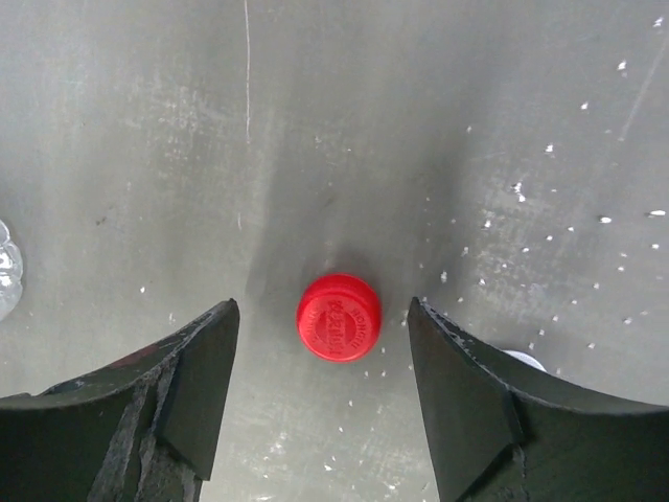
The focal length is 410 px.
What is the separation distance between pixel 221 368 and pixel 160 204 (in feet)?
0.236

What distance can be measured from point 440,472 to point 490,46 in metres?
0.126

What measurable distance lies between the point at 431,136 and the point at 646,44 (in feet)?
0.218

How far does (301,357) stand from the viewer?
0.167 meters

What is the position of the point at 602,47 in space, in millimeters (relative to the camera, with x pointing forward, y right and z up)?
(122, 81, 62)

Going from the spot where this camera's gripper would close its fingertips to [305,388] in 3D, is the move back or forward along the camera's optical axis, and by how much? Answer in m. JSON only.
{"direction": "forward", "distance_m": 0.022}

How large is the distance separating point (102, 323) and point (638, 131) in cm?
21.5

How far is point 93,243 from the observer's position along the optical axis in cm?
16.8

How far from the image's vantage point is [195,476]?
0.103m

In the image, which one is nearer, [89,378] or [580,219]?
[89,378]

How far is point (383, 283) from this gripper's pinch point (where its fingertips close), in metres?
0.024

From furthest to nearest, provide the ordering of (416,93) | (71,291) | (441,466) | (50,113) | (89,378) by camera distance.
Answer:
(71,291)
(50,113)
(416,93)
(441,466)
(89,378)

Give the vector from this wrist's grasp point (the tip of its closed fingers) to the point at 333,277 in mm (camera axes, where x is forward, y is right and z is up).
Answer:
(3, 4, 12)

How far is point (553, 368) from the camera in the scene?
0.152 m

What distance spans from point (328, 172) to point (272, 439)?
0.394ft

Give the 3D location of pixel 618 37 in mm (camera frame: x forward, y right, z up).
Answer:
(121, 85, 65)

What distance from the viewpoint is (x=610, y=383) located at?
0.150 m

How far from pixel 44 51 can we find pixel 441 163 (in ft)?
0.491

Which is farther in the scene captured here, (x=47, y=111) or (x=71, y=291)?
(x=71, y=291)

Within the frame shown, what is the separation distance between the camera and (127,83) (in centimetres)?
14.7

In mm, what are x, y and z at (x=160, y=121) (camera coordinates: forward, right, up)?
(149, -64, 49)

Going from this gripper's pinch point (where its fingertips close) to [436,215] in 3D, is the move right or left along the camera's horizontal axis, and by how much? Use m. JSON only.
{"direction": "right", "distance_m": 0.039}

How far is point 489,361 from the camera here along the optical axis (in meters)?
0.092

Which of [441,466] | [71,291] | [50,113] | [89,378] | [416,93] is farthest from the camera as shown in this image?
[71,291]

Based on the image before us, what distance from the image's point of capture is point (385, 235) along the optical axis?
0.486 ft

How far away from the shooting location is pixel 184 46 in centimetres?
14.1

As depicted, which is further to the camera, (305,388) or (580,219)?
(305,388)
